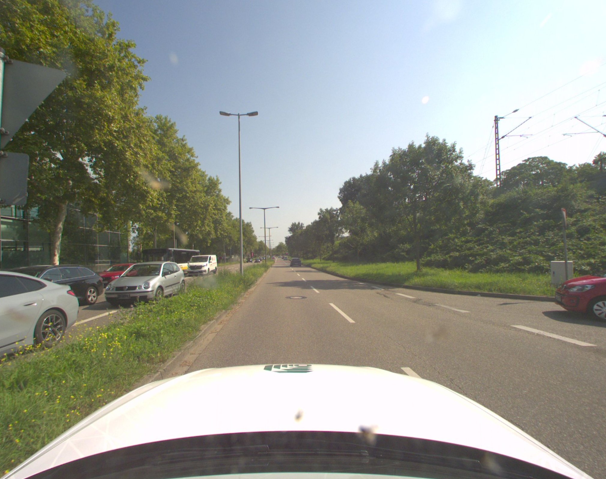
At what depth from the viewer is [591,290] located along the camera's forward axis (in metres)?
7.06

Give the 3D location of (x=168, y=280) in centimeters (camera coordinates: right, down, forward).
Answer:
(-499, 151, 1040)

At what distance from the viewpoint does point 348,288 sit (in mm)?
14011

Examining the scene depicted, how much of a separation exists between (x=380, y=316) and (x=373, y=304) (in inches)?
75.7

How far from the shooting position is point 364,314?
7.67m

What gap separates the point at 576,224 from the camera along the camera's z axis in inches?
671

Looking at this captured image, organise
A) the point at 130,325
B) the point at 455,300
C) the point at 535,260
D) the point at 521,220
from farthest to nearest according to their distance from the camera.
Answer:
the point at 521,220
the point at 535,260
the point at 455,300
the point at 130,325

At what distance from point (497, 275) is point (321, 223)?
121 ft

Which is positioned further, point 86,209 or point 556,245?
point 86,209

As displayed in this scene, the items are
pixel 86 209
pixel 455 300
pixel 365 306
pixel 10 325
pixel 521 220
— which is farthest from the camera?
pixel 86 209

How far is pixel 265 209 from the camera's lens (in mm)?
50939

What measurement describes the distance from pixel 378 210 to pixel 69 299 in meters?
16.4

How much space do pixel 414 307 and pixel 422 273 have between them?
10.7m

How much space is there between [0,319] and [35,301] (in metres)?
0.65

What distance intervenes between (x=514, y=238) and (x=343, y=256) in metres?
35.9

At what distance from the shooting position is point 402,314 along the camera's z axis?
769cm

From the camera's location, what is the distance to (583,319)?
7173mm

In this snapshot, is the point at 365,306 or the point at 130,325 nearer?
the point at 130,325

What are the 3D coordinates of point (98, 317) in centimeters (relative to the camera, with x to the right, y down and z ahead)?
(-561, 210, 752)

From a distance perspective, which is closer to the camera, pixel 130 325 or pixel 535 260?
pixel 130 325

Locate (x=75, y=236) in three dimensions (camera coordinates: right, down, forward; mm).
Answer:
(-33141, -414, 40303)

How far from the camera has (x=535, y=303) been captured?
959 cm

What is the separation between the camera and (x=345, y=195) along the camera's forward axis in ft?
170
